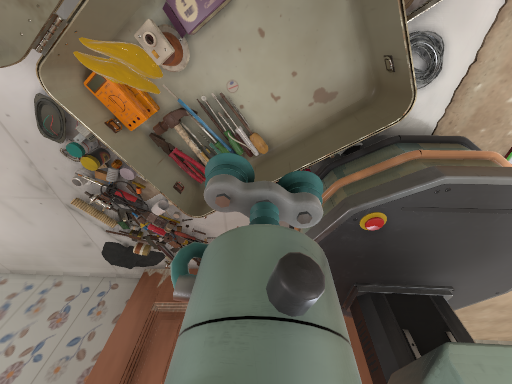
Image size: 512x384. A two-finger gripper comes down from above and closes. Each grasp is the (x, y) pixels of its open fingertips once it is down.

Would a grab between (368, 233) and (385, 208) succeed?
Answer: Yes

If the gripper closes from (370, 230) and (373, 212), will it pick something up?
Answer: Yes

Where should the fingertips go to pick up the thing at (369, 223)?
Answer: [[371, 210], [372, 232]]

